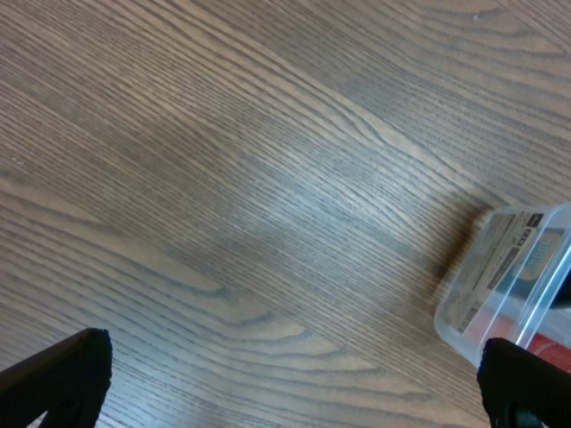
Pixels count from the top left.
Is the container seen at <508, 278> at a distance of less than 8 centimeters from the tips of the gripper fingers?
no
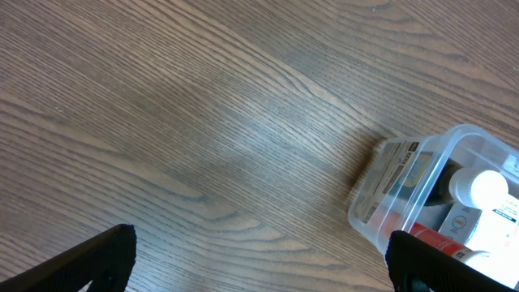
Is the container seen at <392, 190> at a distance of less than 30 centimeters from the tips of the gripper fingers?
yes
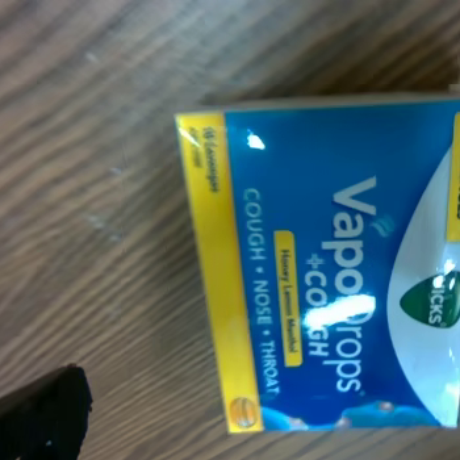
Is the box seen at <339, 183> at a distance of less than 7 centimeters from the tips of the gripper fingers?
yes
